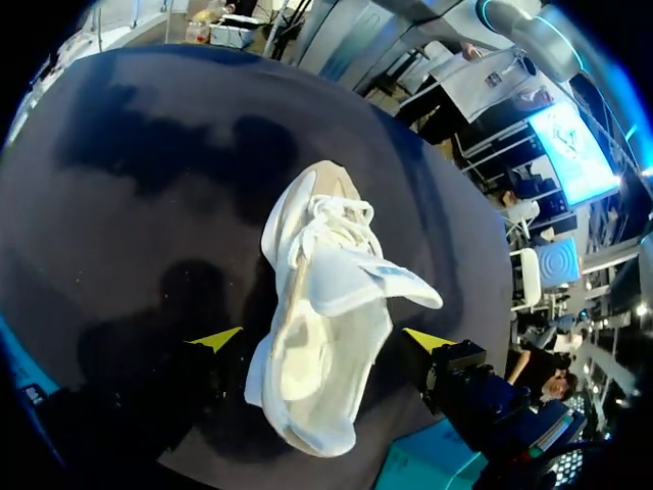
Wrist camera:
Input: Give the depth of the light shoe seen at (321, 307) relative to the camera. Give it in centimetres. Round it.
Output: 10 centimetres, roughly.
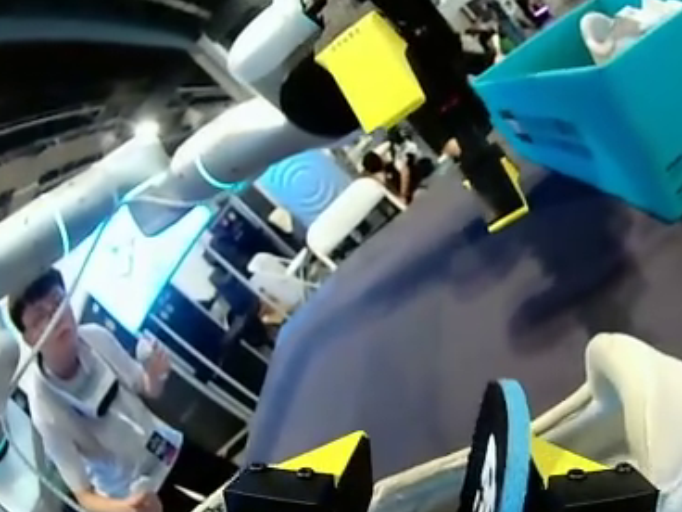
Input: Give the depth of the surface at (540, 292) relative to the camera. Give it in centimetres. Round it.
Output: 30 centimetres, roughly.
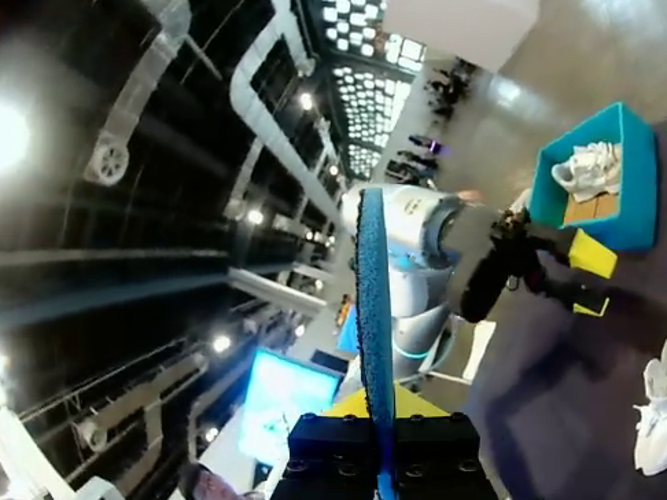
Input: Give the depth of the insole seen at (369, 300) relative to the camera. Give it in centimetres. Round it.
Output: 8 centimetres, roughly.
